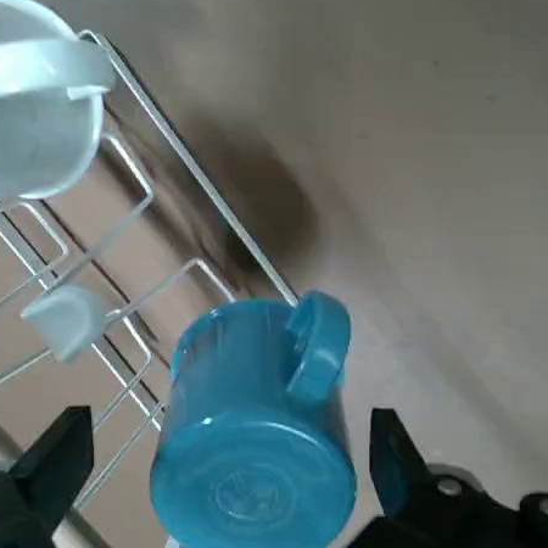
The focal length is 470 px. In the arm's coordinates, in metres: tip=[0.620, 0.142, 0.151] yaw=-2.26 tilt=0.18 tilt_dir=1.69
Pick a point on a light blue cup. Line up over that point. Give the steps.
Light blue cup: at (257, 440)
Going straight down, the gripper lands at: (234, 415)
Offset right in the picture: about 0.011 m
Offset up in the picture: about 0.003 m
Picture right, in the arm's axes = (cos(yaw), sin(yaw)) = (cos(-2.26), sin(-2.26)) = (-0.636, -0.772)
Picture up, in the arm's axes = (-sin(yaw), cos(yaw)) = (0.772, -0.636)
Move = offset right * picture right + offset up * picture up = 0.011 * (-0.636, -0.772) + 0.003 * (0.772, -0.636) = (-0.005, -0.010) m
Goal = tip + move = (0.620, 0.142) + (-0.005, -0.010) = (0.615, 0.132) m
Distance to move = sqrt((-0.005)^2 + (-0.010)^2) = 0.011 m
Lined up before moving (within 0.02 m)? 0.011 < 0.02, so yes
